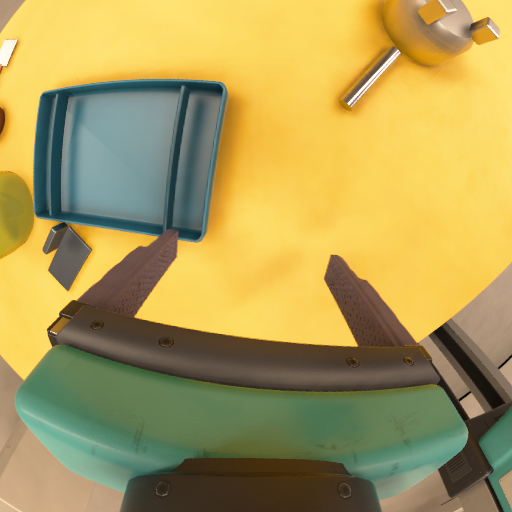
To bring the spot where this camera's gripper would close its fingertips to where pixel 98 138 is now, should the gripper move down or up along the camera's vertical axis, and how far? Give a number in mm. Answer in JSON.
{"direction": "up", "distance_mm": 125}

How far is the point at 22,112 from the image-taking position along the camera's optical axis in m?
0.190

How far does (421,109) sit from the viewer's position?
0.205m

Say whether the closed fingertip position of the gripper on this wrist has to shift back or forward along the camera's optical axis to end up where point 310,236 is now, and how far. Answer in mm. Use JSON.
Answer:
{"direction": "forward", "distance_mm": 52}

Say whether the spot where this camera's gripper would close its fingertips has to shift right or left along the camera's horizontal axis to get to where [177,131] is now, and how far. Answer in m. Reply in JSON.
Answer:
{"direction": "left", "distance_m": 0.065}

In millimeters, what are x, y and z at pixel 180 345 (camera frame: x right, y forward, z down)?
(-22, 68, 26)

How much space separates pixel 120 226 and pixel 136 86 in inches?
5.69

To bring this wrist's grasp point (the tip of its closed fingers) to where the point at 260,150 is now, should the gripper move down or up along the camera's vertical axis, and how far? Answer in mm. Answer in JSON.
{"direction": "up", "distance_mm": 101}

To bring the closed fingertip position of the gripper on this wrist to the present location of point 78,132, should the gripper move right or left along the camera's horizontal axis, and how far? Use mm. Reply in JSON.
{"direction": "left", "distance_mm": 195}

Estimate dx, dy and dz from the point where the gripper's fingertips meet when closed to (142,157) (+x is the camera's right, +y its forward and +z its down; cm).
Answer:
(-11.3, 1.5, -9.9)

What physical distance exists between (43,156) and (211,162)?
216mm

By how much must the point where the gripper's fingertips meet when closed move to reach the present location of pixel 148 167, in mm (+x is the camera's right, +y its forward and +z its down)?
(-106, 19, -89)

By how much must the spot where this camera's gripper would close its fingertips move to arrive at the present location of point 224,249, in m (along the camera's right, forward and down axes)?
(-0.031, 0.057, -0.006)

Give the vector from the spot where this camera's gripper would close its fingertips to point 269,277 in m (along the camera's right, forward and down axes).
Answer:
(0.017, 0.070, 0.024)

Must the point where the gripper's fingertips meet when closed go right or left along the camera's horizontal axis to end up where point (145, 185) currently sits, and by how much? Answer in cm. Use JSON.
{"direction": "left", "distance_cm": 11.1}

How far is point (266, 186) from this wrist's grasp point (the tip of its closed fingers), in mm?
76

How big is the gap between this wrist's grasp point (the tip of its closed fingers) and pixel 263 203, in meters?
0.066

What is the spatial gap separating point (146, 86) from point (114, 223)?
0.477 feet

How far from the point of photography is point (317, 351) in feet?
0.248

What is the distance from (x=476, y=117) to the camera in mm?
199
